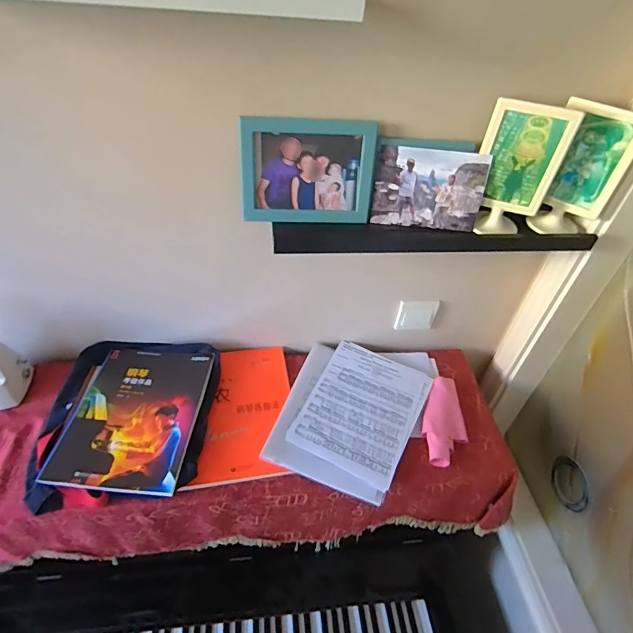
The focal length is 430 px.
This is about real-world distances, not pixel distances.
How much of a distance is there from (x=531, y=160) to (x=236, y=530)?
84.8 centimetres

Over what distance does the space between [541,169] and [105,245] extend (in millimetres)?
827

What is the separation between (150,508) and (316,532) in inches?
13.95

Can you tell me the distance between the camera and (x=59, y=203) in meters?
0.866

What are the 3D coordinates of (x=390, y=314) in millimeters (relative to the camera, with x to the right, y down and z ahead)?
(173, -4, 1007)

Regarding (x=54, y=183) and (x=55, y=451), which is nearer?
(x=55, y=451)

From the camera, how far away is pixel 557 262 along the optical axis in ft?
2.752

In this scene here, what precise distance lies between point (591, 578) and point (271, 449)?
736mm

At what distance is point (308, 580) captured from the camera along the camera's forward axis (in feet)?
4.269

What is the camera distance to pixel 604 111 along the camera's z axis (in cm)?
62.9

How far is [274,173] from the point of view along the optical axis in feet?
2.257

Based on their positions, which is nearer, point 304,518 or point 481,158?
point 481,158

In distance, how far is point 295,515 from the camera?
2.728ft

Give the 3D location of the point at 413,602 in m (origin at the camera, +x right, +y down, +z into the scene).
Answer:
(0.240, 0.710, 1.069)

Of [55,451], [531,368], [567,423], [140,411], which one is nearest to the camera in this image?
[55,451]

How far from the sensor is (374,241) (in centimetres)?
73.2

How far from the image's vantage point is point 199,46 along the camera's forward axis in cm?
63.3

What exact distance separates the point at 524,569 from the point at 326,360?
677 mm

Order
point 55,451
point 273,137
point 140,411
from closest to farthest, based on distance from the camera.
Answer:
point 273,137, point 55,451, point 140,411

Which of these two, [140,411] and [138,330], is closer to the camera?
[140,411]

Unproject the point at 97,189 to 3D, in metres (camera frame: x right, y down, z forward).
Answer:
(-0.429, -0.248, 0.844)

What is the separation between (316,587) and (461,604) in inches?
16.92

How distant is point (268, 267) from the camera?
0.981 m
